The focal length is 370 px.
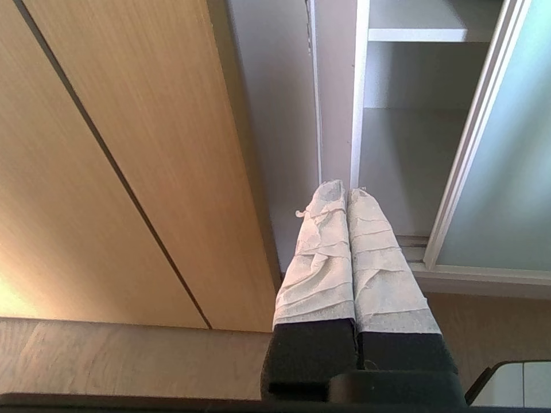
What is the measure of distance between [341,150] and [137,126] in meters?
0.396

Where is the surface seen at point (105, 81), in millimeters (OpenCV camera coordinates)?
(-245, -182, 563)

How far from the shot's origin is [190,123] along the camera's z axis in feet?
1.950

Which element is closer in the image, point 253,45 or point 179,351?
point 253,45

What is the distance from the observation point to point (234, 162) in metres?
0.642

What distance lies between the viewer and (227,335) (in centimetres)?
124.6

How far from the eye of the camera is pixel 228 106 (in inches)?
21.98

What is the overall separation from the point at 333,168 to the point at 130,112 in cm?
42.1

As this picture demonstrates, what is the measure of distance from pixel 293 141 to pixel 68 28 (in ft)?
1.357

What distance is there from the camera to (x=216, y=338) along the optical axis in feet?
4.081

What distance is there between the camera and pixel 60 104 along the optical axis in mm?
609

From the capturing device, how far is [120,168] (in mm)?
700

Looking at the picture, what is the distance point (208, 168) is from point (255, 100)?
16.1 centimetres

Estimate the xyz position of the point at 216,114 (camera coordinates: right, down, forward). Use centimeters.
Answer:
(-8.7, -13.9, 57.2)

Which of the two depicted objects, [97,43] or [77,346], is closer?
[97,43]

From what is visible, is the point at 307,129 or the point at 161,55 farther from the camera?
the point at 307,129

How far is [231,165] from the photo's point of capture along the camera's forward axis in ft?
2.127
